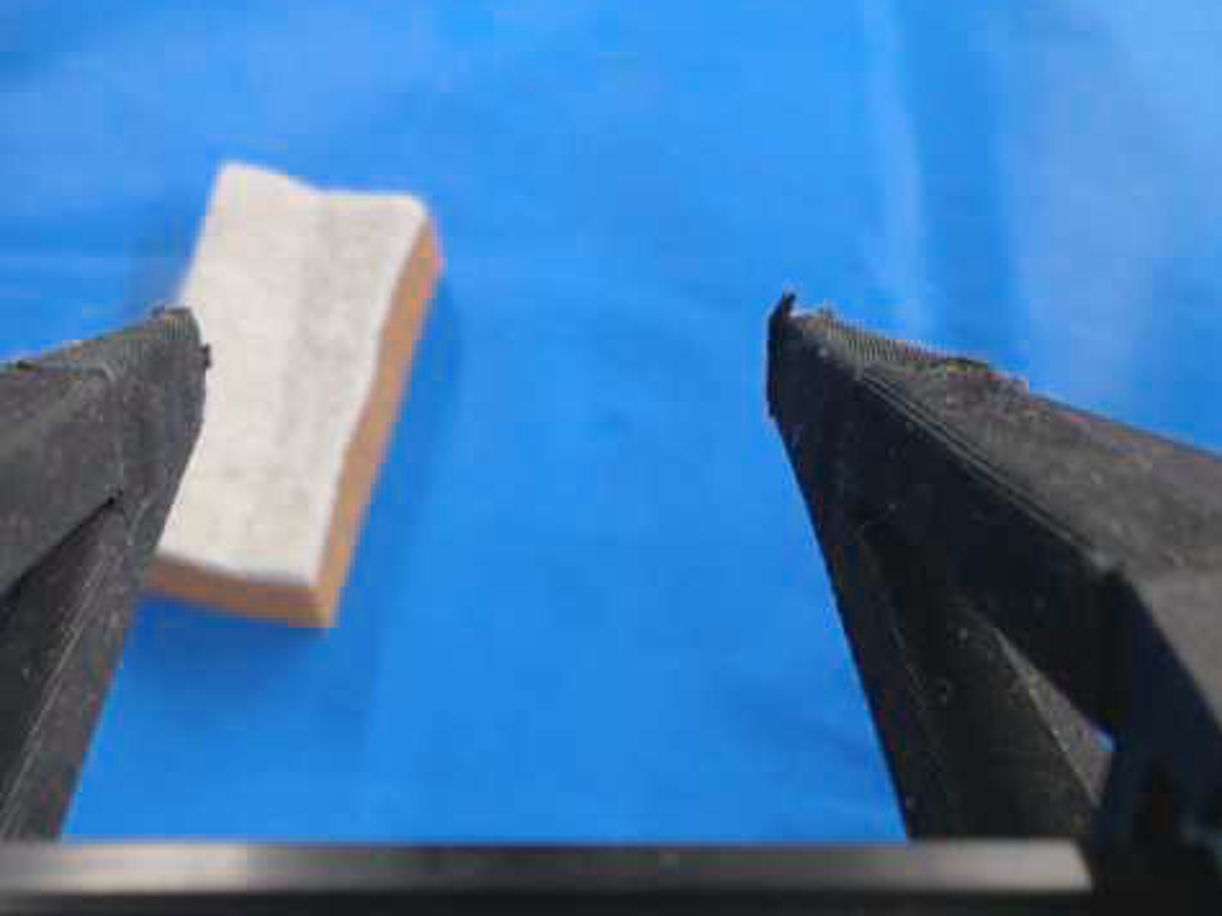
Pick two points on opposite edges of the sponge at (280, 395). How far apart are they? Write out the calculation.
Actual size ≈ 10.4 cm
Edge pixels: (227, 610), (332, 190)
Size in pixels = √((332 − 227)² + (610 − 190)²) = 433 px
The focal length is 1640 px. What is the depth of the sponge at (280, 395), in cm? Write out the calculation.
Distance from the camera = focal length × actual size ÷ size in pixels = 1640 × 10.4 ÷ 433 = 39.4 cm
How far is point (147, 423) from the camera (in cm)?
14.7
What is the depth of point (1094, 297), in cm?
40.9
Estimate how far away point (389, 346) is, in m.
0.392
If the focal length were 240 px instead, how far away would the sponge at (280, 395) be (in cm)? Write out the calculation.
Distance from the camera = focal length × actual size ÷ size in pixels = 240 × 10.4 ÷ 433 = 5.8 cm
